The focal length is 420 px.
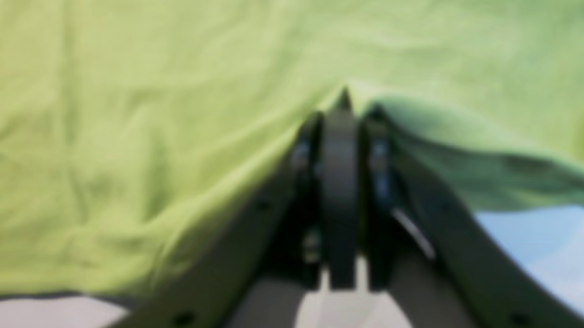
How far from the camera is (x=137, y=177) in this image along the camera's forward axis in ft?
0.71

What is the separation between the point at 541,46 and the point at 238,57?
125mm

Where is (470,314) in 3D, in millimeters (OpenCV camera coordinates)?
(25, 21, 56)

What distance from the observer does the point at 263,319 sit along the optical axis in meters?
0.07

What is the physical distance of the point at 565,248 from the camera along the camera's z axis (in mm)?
131

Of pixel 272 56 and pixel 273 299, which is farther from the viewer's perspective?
pixel 272 56

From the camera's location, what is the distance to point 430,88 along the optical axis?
14.9 cm

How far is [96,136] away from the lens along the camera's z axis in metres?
0.24

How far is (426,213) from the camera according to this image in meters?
0.08

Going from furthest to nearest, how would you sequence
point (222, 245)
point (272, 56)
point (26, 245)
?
1. point (26, 245)
2. point (272, 56)
3. point (222, 245)

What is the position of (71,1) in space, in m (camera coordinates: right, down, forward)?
(-0.124, -0.093, 0.265)

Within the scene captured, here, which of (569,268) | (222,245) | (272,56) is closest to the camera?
(222,245)

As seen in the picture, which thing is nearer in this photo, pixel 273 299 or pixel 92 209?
pixel 273 299

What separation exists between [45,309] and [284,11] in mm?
208

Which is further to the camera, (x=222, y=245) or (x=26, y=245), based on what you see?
(x=26, y=245)

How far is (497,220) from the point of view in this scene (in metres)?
0.14

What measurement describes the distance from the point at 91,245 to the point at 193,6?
0.428 feet

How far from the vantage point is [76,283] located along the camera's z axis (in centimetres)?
23.7

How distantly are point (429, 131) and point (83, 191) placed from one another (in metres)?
0.19

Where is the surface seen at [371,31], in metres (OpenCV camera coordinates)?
(0.031, -0.051, 0.162)

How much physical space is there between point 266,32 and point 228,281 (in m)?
0.14

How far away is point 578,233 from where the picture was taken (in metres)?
0.13

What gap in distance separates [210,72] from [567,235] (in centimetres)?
16.5
